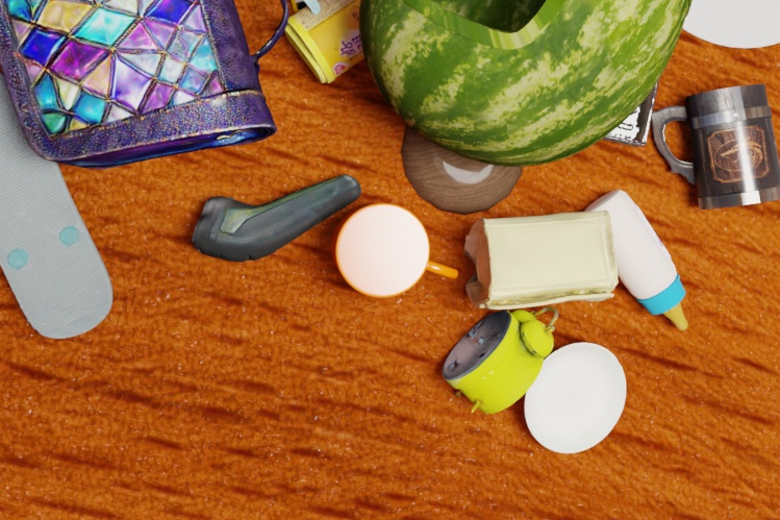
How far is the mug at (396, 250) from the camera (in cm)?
82.9
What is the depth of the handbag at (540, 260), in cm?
84.3
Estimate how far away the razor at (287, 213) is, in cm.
83.8
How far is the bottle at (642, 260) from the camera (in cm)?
89.1
